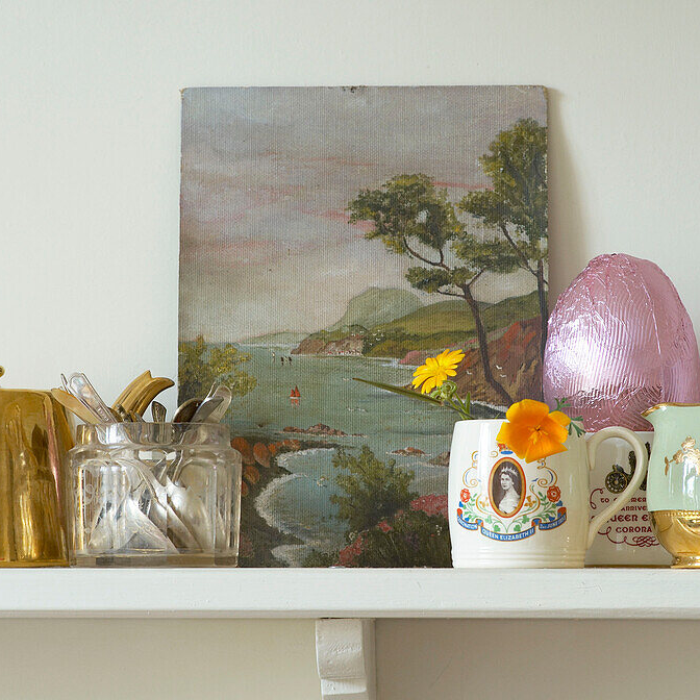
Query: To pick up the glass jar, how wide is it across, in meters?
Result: ~0.101 meters.
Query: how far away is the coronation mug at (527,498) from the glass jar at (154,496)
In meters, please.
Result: ~0.217 meters.
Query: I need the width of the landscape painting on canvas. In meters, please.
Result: ~0.241 meters.
